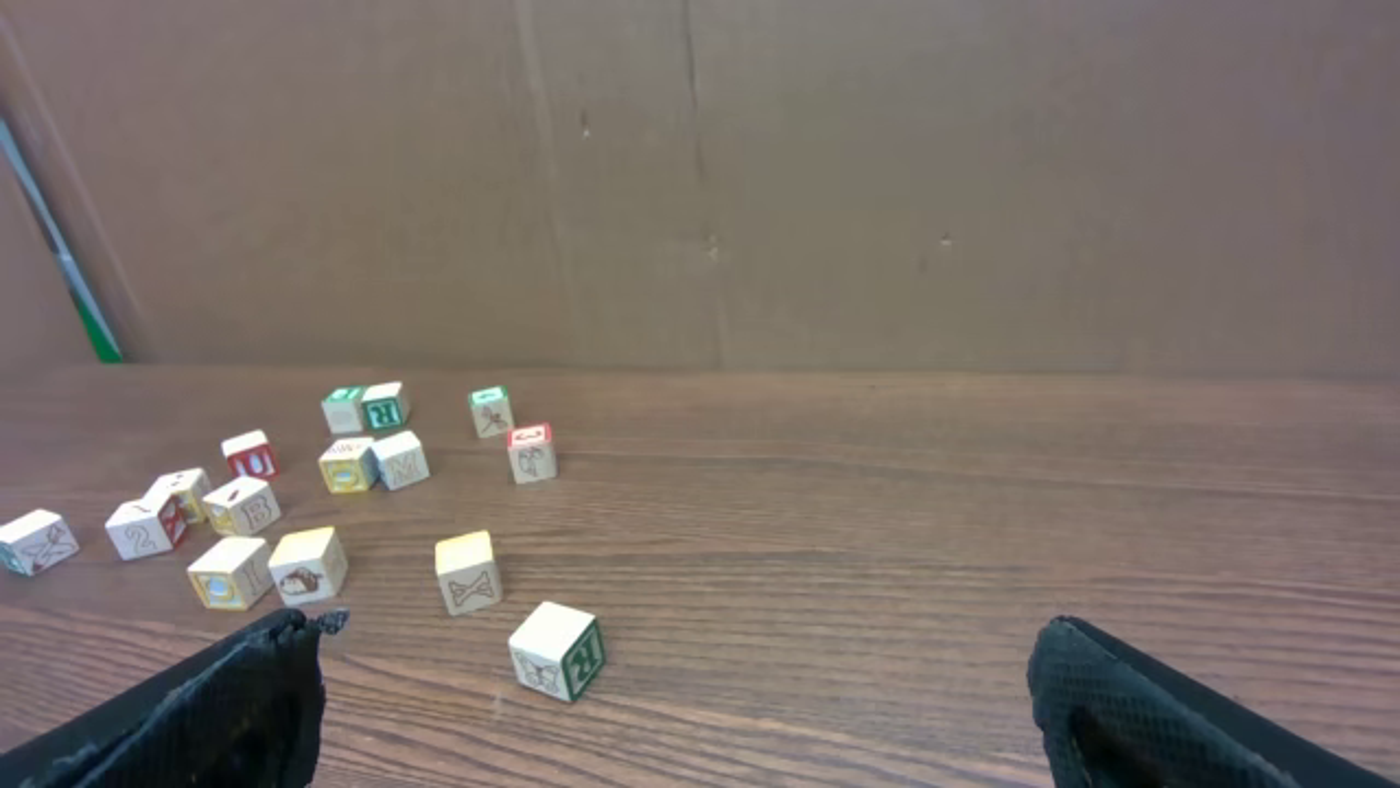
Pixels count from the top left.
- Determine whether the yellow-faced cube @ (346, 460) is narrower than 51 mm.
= yes
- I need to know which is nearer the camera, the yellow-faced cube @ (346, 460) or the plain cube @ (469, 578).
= plain cube
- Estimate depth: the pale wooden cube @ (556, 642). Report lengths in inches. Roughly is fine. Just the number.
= 13
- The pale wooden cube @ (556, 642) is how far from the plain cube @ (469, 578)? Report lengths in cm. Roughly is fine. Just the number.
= 9
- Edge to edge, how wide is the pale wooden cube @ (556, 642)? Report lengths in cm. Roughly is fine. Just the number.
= 4
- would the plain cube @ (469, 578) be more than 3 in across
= no
